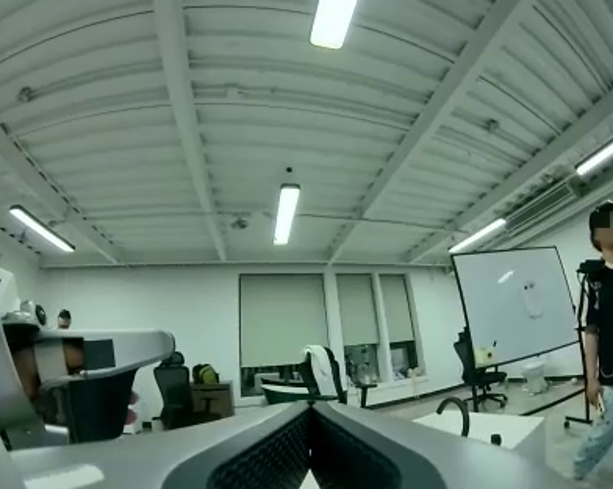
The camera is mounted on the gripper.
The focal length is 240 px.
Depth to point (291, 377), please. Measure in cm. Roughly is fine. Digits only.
343
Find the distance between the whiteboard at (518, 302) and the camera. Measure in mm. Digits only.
1393
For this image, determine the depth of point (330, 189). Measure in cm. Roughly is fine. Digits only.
273
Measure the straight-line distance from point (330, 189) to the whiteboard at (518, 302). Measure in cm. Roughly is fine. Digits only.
215
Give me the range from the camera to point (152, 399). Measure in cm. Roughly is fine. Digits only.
262
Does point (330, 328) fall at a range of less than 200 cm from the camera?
No.
